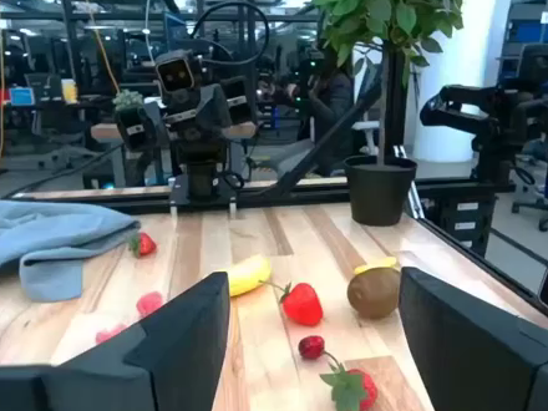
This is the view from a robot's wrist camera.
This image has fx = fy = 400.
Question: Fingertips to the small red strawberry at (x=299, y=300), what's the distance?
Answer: 309 millimetres.

